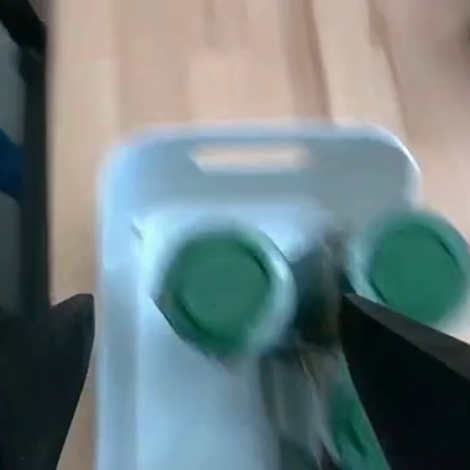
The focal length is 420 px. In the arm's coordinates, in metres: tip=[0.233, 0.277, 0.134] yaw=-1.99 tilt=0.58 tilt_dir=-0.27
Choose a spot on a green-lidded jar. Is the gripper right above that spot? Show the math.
Green-lidded jar: pixel (225, 293)
Going straight down, the gripper lands at: (218, 312)
Offset right in the picture ≈ 0.003 m
Offset up in the picture ≈ 0.006 m
Picture right, in the arm's axes = (cos(yaw), sin(yaw)) = (cos(-1.99), sin(-1.99)) = (-0.407, -0.913)
Picture up, in the arm's axes = (-sin(yaw), cos(yaw)) = (0.913, -0.407)
Move = offset right * picture right + offset up * picture up = 0.003 * (-0.407, -0.913) + 0.006 * (0.913, -0.407) = (0.004, -0.005) m
New position = tip + move = (0.233, 0.277) + (0.004, -0.005) = (0.237, 0.272) m
Distance to move = sqrt(0.004^2 + (-0.005)^2) = 0.006 m
Lined up (within 0.02 m)? 0.006 < 0.02, so yes
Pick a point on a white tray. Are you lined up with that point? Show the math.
White tray: pixel (182, 422)
Going straight down, the gripper lands at: (218, 312)
Offset right in the picture ≈ -0.020 m
Offset up in the picture ≈ -0.056 m
Picture right, in the arm's axes = (cos(yaw), sin(yaw)) = (cos(-1.99), sin(-1.99)) = (-0.407, -0.913)
Picture up, in the arm's axes = (-sin(yaw), cos(yaw)) = (0.913, -0.407)
Move = offset right * picture right + offset up * picture up = -0.020 * (-0.407, -0.913) + (-0.056) * (0.913, -0.407) = (-0.043, 0.041) m
New position = tip + move = (0.233, 0.277) + (-0.043, 0.041) = (0.190, 0.318) m
Distance to move = sqrt((-0.043)^2 + 0.041^2) = 0.059 m
Lined up (within 0.02 m)? 0.059 >= 0.02, so no
